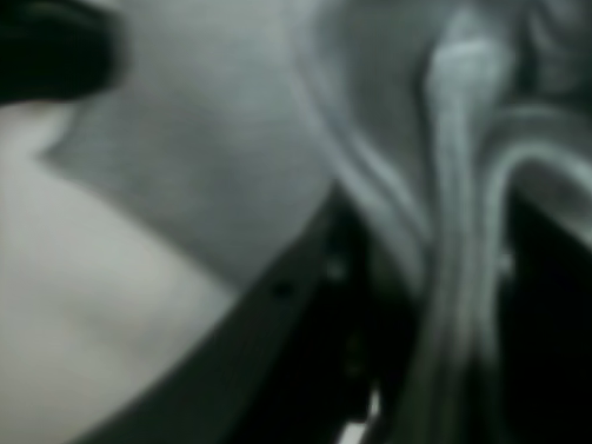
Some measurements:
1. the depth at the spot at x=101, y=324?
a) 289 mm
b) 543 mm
a
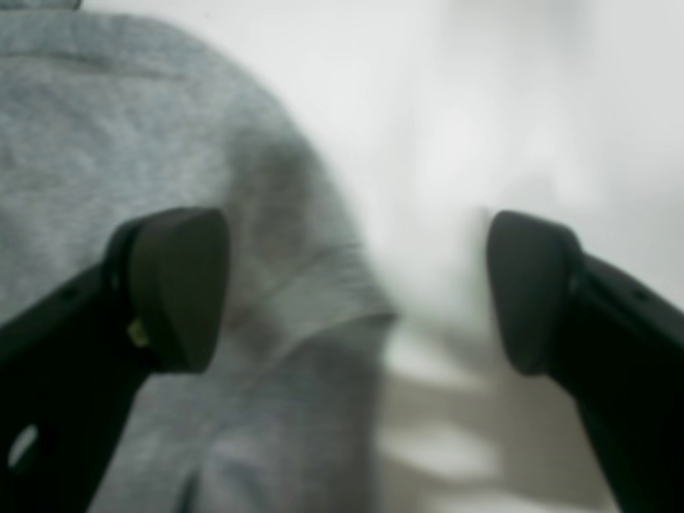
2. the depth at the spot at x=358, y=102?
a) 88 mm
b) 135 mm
b
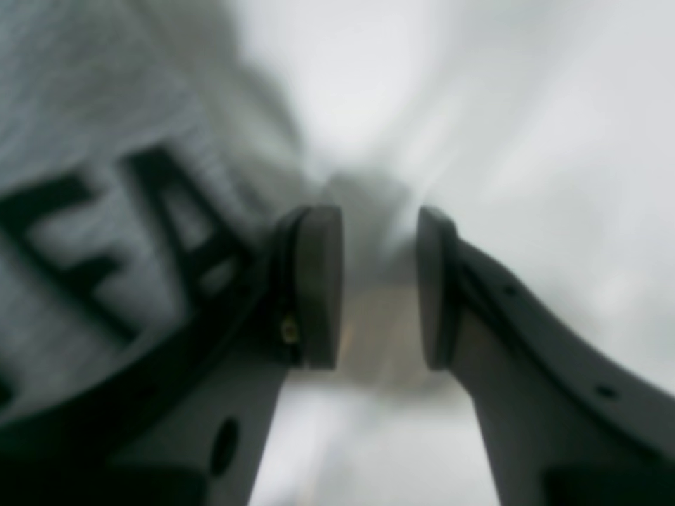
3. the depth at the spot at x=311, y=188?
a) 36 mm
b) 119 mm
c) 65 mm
b
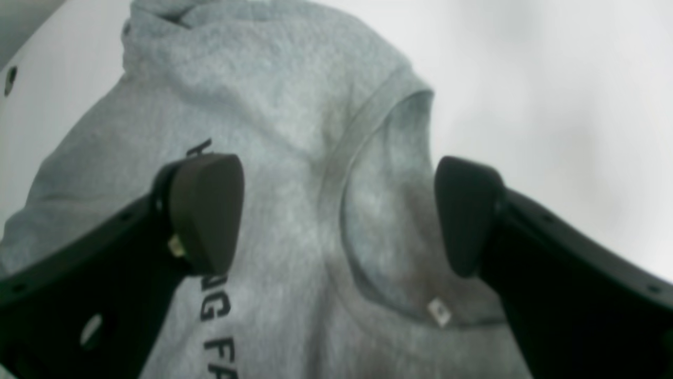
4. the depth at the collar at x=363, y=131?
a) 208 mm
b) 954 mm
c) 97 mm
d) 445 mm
a
